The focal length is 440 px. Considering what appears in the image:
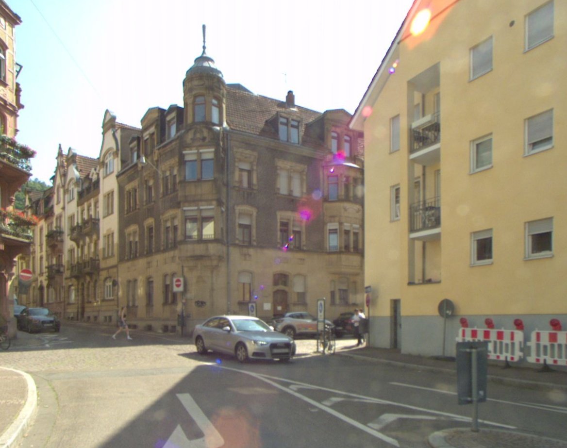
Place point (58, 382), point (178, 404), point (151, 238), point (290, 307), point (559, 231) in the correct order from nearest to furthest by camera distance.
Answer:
point (178, 404), point (58, 382), point (559, 231), point (290, 307), point (151, 238)

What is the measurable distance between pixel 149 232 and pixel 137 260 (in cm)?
239

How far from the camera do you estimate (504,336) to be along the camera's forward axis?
12.3 m

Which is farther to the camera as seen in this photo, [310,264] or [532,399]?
[310,264]

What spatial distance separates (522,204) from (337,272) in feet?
57.8

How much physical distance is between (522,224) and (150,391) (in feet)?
34.8

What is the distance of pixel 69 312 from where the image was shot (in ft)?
136

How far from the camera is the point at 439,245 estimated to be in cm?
1657

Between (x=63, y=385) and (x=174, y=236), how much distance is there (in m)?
18.7

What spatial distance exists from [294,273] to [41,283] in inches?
1449

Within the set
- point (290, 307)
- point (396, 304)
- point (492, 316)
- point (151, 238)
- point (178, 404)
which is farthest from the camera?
point (151, 238)

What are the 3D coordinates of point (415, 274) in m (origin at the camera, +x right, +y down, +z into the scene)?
(4.90, 1.97, 17.18)

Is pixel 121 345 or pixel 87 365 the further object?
pixel 121 345

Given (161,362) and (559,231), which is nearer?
(559,231)

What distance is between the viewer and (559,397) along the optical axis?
357 inches

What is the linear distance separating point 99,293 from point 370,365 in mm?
29917

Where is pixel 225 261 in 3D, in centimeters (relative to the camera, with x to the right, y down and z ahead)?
(-349, 215, 2544)

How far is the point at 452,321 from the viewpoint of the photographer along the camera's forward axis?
46.1 ft

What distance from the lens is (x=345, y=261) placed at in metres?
29.9

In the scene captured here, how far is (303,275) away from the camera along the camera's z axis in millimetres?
28954

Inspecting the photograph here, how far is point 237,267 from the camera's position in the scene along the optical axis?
84.0 feet

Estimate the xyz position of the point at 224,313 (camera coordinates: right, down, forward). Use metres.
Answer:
(-3.54, 5.13, 25.04)

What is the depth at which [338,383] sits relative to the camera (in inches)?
396
